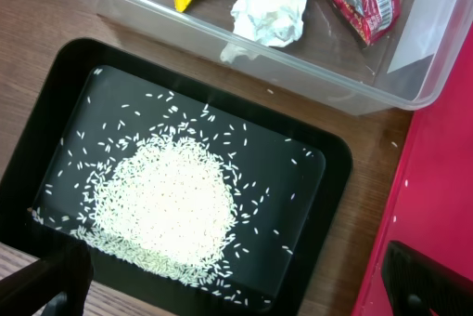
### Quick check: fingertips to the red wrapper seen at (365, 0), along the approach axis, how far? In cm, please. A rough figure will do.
21 cm ahead.

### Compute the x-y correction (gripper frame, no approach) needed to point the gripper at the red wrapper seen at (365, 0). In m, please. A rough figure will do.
It's 0.11 m to the right and 0.07 m up.

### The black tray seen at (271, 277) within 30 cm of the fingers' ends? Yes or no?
yes

